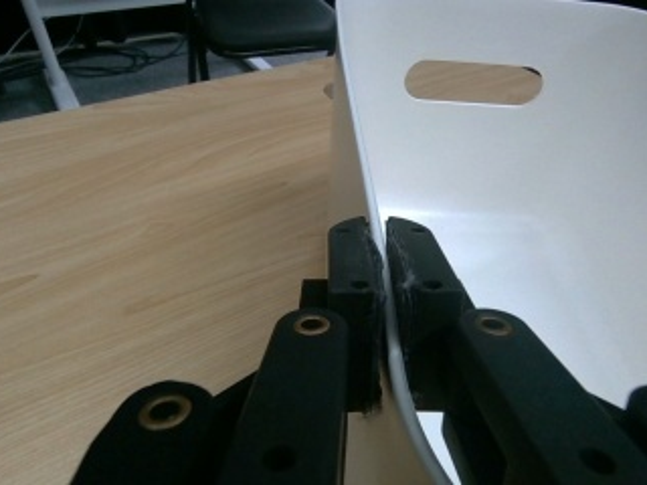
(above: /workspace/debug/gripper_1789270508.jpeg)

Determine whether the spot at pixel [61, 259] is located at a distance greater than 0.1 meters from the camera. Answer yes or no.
yes
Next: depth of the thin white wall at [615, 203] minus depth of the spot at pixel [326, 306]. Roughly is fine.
0.17 meters
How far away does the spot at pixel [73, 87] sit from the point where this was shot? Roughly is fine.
1.68 meters
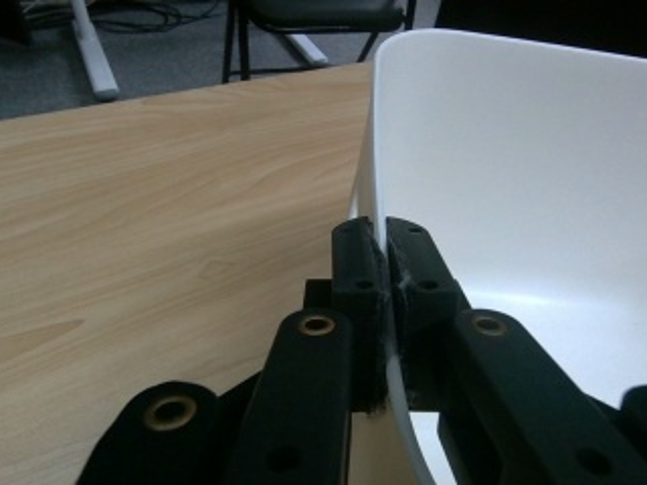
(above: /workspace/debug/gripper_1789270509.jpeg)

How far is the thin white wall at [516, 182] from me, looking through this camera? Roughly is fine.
0.22 meters
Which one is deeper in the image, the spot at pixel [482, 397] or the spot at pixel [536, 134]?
the spot at pixel [536, 134]
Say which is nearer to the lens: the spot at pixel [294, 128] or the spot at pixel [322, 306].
the spot at pixel [322, 306]
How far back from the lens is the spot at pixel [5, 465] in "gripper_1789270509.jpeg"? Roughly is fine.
0.18 meters
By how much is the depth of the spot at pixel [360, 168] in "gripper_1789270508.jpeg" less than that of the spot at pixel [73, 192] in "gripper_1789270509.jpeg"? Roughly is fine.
0.17 meters
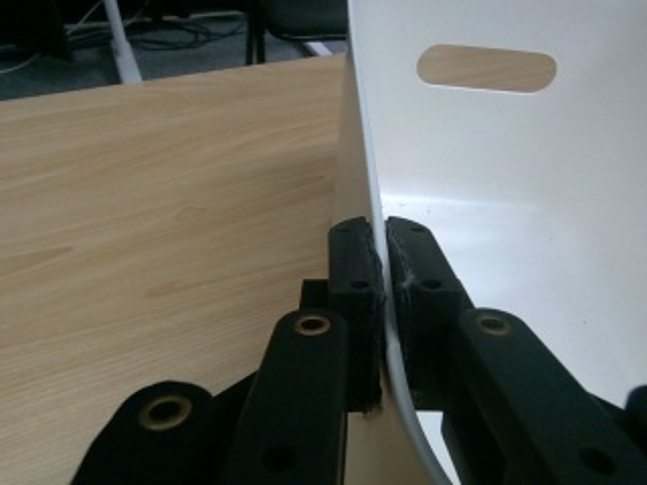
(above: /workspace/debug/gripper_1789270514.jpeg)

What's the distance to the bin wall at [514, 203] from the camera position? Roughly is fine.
0.30 meters
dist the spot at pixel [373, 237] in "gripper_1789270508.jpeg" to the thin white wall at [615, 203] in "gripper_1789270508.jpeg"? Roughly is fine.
0.23 meters
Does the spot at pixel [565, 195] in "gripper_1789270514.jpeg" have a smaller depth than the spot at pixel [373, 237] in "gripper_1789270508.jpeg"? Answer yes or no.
no
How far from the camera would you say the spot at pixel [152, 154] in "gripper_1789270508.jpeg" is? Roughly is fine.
0.36 meters
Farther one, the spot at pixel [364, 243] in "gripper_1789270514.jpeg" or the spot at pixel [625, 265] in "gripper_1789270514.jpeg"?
the spot at pixel [625, 265] in "gripper_1789270514.jpeg"
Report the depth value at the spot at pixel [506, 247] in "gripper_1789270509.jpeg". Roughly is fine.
0.24 meters
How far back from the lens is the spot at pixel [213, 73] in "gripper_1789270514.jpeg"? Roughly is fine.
0.44 meters
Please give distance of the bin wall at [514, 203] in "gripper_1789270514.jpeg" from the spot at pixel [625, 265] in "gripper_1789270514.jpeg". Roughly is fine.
0.08 meters
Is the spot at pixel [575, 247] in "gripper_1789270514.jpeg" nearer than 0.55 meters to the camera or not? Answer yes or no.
yes
